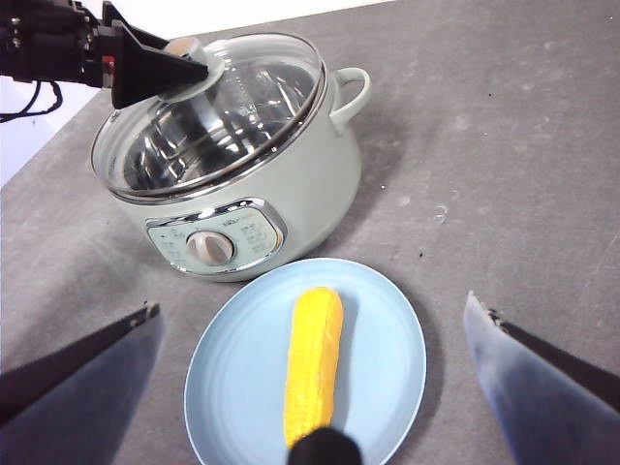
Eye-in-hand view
The corn stays put; if you carried the lid there, would you move it right or left across the image?
(A) left
(B) right
Answer: (B) right
Say the plate near (235, 380) slides left. Does it end up farther from the gripper?
(A) No
(B) Yes
Answer: (B) Yes
The gripper should line up with the plate near (235, 380). Does that mean moving down or up in the image?
(A) down
(B) up
Answer: (A) down
Compared to the lid, is the plate near (235, 380) down or up on screen?
(A) up
(B) down
Answer: (B) down
